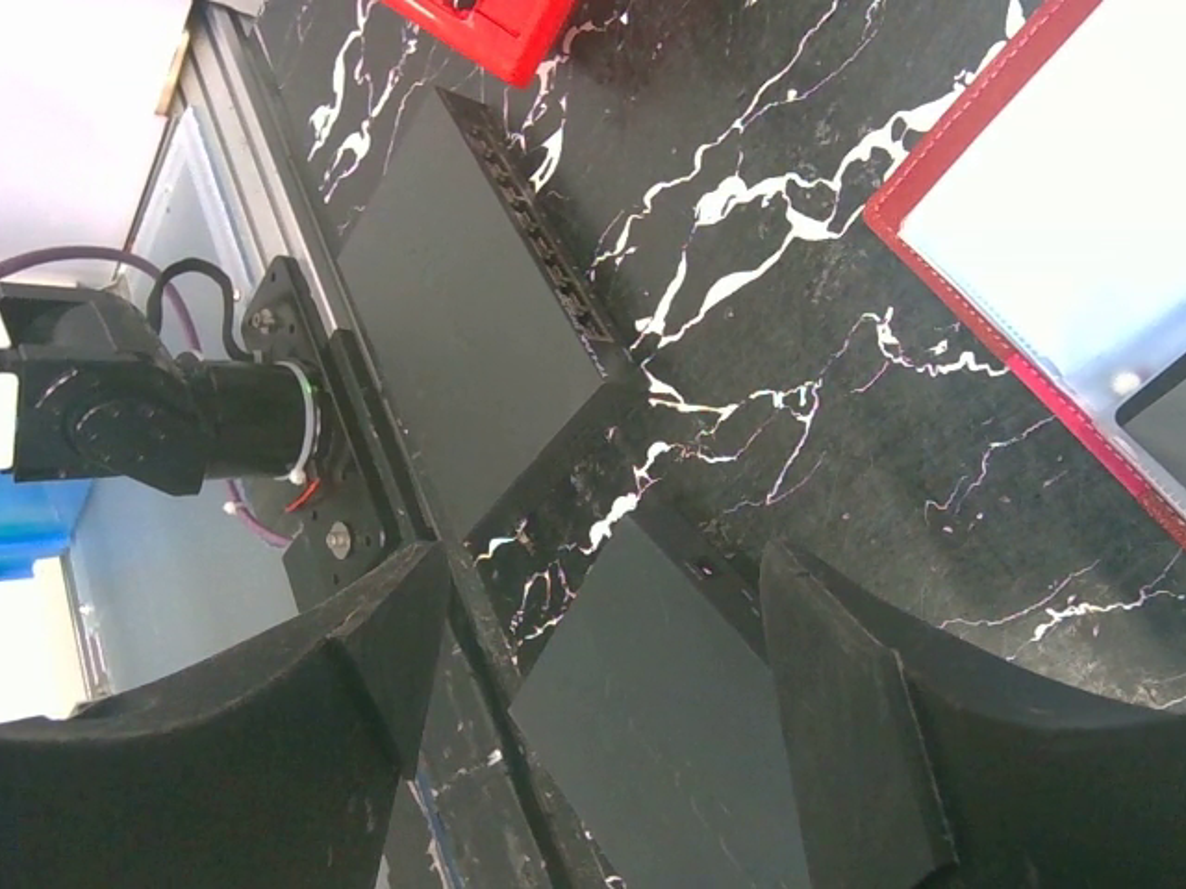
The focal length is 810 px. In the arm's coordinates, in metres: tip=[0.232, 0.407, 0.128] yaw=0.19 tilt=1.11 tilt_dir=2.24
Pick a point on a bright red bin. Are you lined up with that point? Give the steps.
Bright red bin: at (510, 45)
Where the gripper would land if it went straight down: (865, 531)
Error right in the picture ≈ -0.112 m
Error up in the picture ≈ 0.171 m
Picture right, in the arm's axes = (cos(yaw), sin(yaw)) = (cos(0.19), sin(0.19)) = (0.982, 0.189)
Picture up, in the arm's axes = (-sin(yaw), cos(yaw)) = (-0.189, 0.982)
Move = error right × picture right + error up × picture up = -0.112 × (0.982, 0.189) + 0.171 × (-0.189, 0.982) = (-0.142, 0.147) m
Target = tip + move = (0.232, 0.407) + (-0.142, 0.147) = (0.090, 0.554) m
Distance to move = √((-0.142)² + 0.147²) = 0.204 m
Lined up (within 0.02 m)? 0.204 ≥ 0.02, so no
